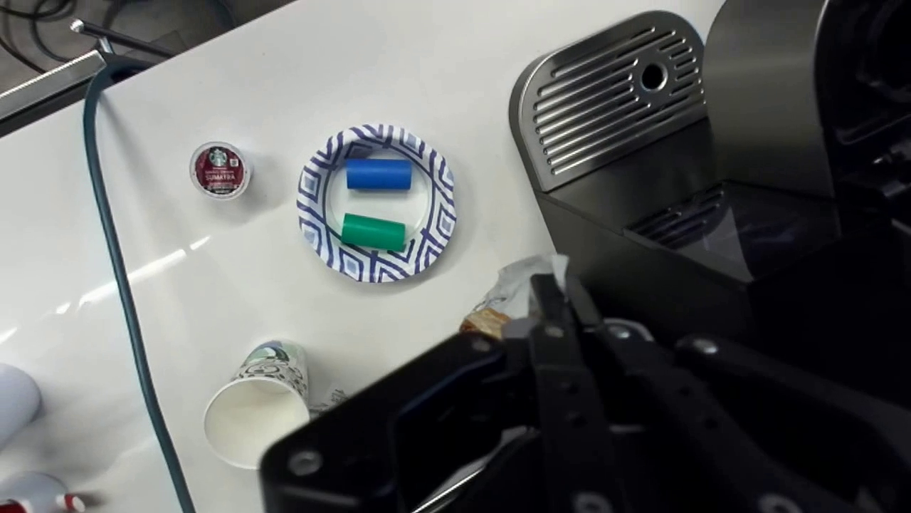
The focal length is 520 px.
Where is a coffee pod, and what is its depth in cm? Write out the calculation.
Location: (219, 171)
Opposite edges: (190, 171), (250, 171)
Span in the image = 250 - 190 = 60 px
Real span ~ 5.0 cm
Depth = focal length * real span / span in the image = 520 * 5.0 / 60 = 43.3 cm
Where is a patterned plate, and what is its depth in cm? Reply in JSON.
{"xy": [313, 228], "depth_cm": 49.1}
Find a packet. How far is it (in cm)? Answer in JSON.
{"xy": [514, 287], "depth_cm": 17.2}
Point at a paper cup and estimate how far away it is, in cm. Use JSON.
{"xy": [260, 413], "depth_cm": 51.8}
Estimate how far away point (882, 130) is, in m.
0.278
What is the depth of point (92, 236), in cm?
49.1
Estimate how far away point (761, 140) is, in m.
0.314
